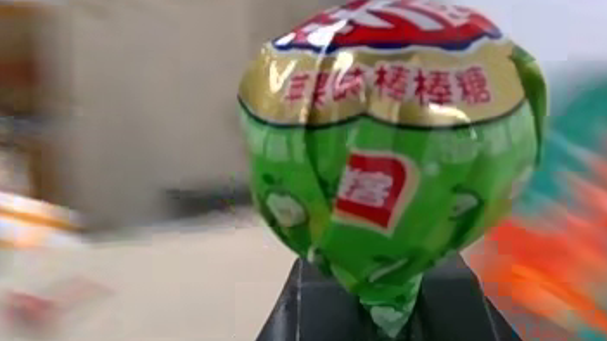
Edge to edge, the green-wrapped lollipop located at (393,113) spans 2.8 cm.
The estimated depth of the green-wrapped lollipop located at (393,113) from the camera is 6.2 cm.
